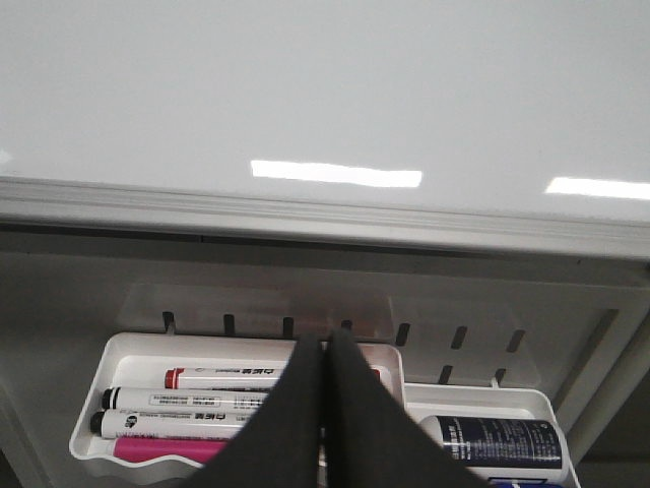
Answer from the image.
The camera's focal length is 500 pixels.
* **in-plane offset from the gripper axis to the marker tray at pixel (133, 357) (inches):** left by 5.1, down by 5.0
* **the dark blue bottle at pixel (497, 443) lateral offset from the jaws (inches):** right by 4.4
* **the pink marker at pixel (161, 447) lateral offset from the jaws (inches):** left by 3.8
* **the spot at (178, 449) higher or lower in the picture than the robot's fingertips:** lower
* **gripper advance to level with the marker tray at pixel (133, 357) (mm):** 192
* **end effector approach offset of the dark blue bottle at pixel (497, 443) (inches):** 6.4
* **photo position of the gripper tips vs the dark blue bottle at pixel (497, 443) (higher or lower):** higher
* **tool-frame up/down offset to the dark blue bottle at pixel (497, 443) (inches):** down by 6.9
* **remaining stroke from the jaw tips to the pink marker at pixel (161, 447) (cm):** 13.5
